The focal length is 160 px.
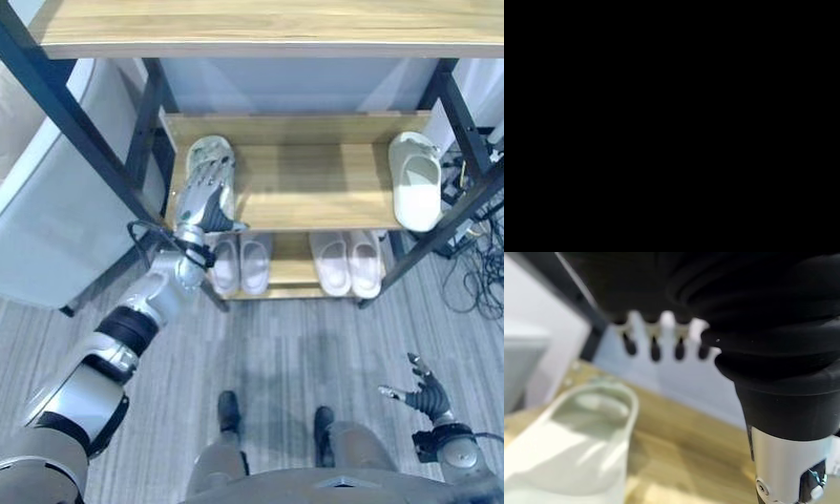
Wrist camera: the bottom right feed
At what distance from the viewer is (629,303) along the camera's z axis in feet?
0.294

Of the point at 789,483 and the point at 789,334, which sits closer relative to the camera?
the point at 789,334

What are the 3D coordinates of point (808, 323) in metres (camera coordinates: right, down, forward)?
(0.043, -0.021, 0.053)

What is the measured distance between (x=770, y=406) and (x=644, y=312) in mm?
86

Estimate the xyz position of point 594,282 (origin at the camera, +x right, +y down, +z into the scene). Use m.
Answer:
(-0.038, -0.049, 0.077)

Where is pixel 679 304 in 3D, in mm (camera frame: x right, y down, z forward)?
(2, -39, 78)

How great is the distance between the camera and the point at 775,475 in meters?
0.104

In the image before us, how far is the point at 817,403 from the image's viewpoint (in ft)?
0.240

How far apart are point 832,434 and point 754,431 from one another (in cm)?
3.8

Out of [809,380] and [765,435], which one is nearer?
[809,380]

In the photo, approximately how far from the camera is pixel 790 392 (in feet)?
0.215

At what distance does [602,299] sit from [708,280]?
5.9cm

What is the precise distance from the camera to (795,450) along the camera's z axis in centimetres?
9.0

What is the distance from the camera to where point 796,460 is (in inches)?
3.66

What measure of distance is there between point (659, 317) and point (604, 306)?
3.2 centimetres

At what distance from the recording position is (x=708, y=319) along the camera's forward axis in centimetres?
7.0

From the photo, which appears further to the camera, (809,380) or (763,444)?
(763,444)

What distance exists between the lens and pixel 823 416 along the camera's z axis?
7.7cm

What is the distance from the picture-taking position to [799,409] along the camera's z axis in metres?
0.077

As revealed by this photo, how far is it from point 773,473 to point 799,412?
0.168 feet

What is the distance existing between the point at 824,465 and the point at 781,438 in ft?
0.121
